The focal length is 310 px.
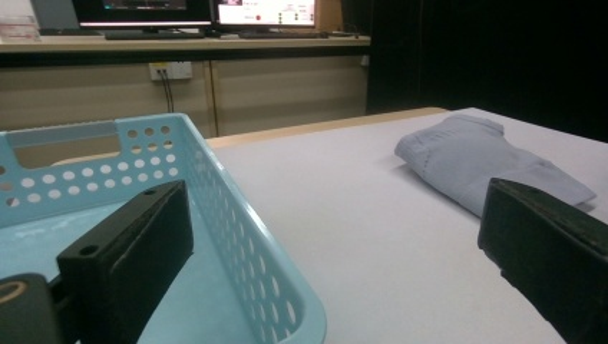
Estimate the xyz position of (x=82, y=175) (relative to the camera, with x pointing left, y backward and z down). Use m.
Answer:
(0.212, -0.295, 0.004)

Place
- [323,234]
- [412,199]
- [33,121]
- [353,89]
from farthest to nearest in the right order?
[353,89]
[33,121]
[412,199]
[323,234]

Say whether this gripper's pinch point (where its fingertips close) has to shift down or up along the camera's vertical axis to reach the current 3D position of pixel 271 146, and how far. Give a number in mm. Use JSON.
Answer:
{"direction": "up", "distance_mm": 44}

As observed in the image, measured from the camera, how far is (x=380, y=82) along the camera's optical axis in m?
1.47

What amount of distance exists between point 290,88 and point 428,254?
4.944ft

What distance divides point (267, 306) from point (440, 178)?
0.849 ft

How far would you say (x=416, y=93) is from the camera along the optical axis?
152.1cm

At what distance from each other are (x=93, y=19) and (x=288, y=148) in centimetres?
153.3

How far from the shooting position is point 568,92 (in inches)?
35.71

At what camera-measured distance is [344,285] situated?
230 millimetres

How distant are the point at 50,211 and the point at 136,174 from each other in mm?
81

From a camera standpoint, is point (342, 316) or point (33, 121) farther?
point (33, 121)

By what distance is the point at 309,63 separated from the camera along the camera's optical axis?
166.0 cm

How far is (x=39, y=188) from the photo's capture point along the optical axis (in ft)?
0.92

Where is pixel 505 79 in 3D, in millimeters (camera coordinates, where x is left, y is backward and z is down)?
(-718, -1102, -330)

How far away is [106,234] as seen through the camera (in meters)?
0.07

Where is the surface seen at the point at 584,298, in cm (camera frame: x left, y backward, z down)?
(-5.5, -6.1, 2.5)

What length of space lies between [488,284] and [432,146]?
6.81 inches

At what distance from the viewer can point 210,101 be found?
1474mm

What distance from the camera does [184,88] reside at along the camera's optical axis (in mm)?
1389

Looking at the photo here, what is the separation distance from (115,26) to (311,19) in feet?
3.44

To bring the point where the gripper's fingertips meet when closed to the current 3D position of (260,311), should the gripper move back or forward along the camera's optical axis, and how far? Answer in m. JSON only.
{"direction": "forward", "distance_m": 0.051}

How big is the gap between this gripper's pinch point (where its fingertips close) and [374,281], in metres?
0.15

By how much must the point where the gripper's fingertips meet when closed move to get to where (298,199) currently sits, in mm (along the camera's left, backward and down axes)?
(15, -222, 23)

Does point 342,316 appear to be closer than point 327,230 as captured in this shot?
Yes

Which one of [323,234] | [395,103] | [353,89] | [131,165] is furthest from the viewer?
[353,89]
